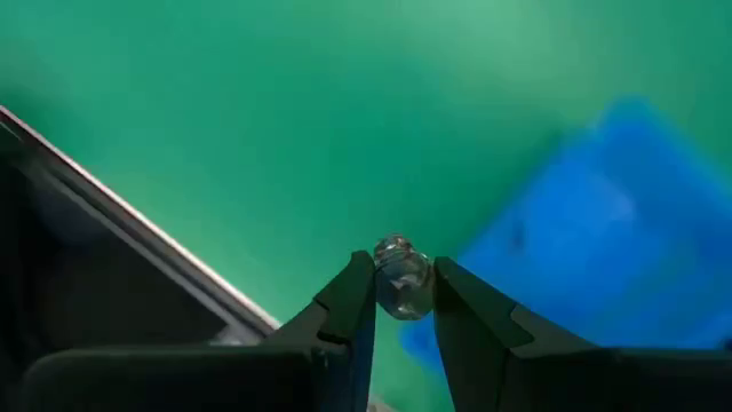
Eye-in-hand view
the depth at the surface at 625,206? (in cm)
about 21 centimetres
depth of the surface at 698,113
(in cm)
about 19 centimetres
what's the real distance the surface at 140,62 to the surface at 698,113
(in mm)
about 315 millimetres
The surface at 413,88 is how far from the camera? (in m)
about 0.21 metres
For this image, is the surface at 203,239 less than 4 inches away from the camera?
no
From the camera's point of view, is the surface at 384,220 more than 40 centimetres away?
no
